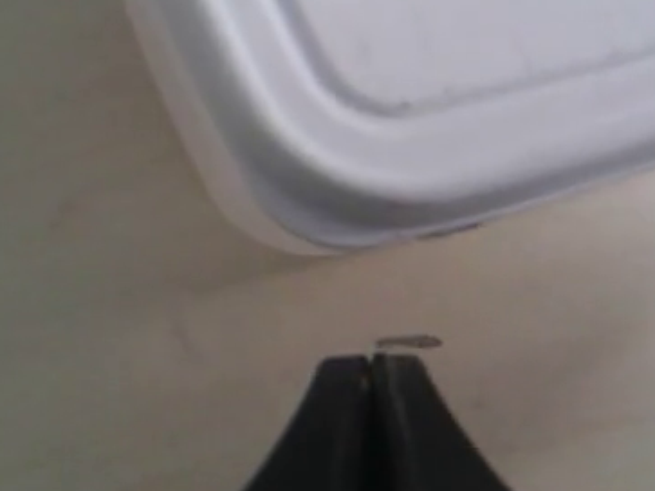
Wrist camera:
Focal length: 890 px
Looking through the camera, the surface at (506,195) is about 13 centimetres away.
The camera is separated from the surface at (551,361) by 18 centimetres.
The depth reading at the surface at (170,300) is 17 centimetres.
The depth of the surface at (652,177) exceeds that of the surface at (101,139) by 3 centimetres.
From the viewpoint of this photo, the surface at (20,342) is 16 centimetres away.
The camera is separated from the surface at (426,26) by 13 centimetres.
